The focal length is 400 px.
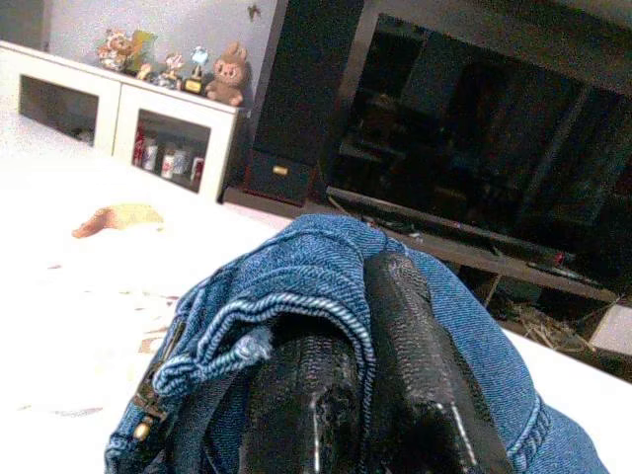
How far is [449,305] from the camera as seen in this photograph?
0.359 ft

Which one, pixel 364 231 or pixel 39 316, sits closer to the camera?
pixel 364 231

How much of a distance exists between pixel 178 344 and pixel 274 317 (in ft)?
0.076

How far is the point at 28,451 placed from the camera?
217 mm

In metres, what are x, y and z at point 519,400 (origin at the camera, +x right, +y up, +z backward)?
(0.054, -0.045, -0.105)

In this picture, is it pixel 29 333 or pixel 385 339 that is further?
pixel 29 333

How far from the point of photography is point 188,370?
0.222 ft

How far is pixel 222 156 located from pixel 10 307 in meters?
1.013

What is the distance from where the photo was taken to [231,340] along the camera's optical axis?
0.066 meters

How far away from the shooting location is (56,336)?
27.8 cm

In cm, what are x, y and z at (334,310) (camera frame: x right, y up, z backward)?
(0.3, -1.2, -6.2)

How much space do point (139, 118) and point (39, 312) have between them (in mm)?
1074

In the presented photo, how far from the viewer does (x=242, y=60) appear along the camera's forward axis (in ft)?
4.734

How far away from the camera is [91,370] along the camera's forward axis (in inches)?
10.49

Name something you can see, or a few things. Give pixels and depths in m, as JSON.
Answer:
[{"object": "denim", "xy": [296, 267], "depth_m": 0.070}]

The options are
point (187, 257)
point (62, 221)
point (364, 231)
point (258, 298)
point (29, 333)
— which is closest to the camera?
point (258, 298)

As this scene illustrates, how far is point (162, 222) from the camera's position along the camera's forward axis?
1.502 ft
